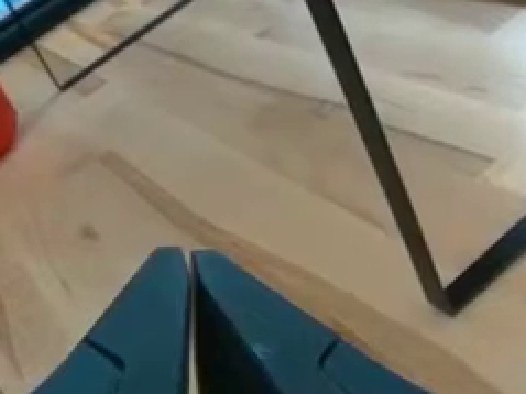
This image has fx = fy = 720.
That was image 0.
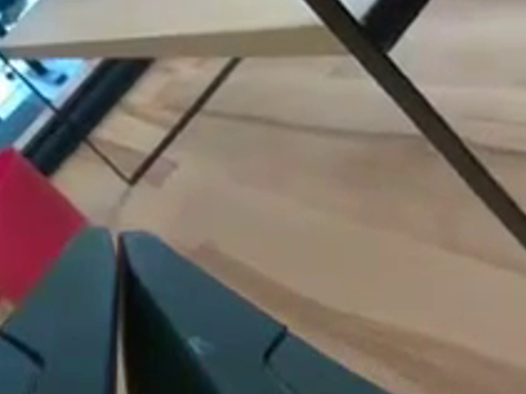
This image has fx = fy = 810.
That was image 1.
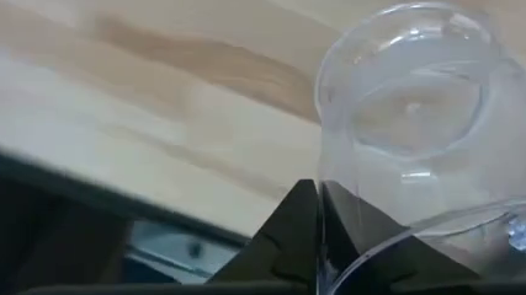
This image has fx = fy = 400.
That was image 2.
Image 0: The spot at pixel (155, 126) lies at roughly 46.8 centimetres from the camera.
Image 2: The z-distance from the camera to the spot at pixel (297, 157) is 19.9 centimetres.
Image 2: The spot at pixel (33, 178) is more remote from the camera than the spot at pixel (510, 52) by 10.2 centimetres.
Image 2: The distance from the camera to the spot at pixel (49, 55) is 18.7 centimetres.
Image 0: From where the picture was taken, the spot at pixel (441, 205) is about 32.0 centimetres away.
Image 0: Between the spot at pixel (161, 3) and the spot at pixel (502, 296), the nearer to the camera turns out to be the spot at pixel (502, 296).
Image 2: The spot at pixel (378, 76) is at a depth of 15.4 centimetres.
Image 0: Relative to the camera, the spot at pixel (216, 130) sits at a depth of 43.4 centimetres.
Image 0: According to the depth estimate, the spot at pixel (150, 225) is 38.4 centimetres from the camera.
